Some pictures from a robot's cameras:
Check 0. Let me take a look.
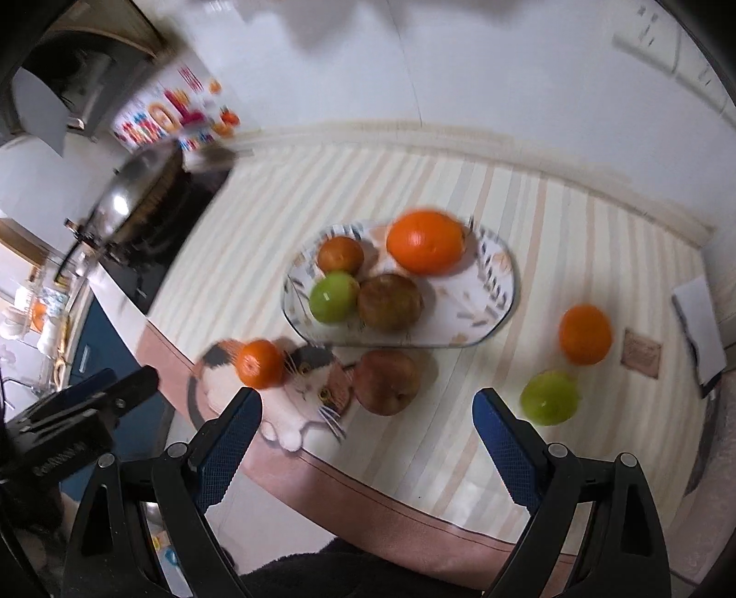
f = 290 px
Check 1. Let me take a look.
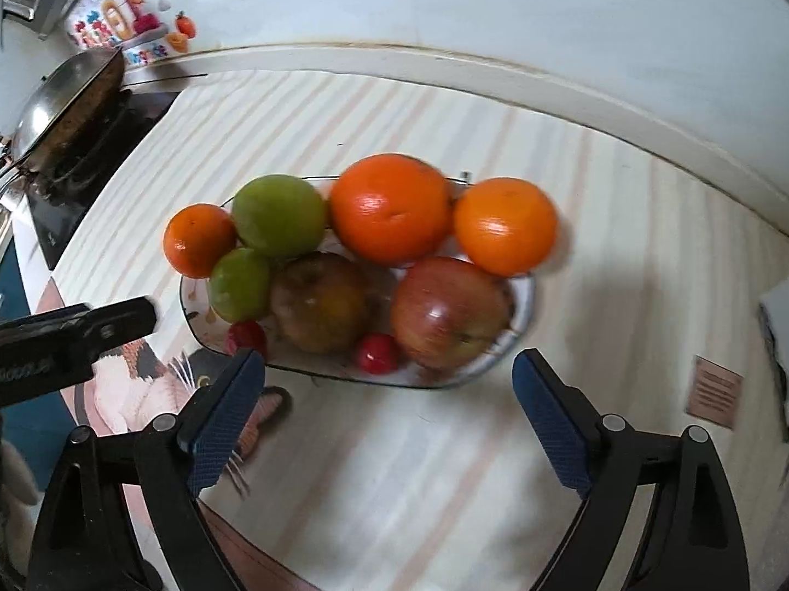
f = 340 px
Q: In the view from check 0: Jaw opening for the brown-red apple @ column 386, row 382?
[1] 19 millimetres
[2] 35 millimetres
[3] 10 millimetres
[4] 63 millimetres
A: [4]
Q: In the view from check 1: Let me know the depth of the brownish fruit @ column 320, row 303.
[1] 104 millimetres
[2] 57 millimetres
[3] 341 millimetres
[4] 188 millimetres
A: [4]
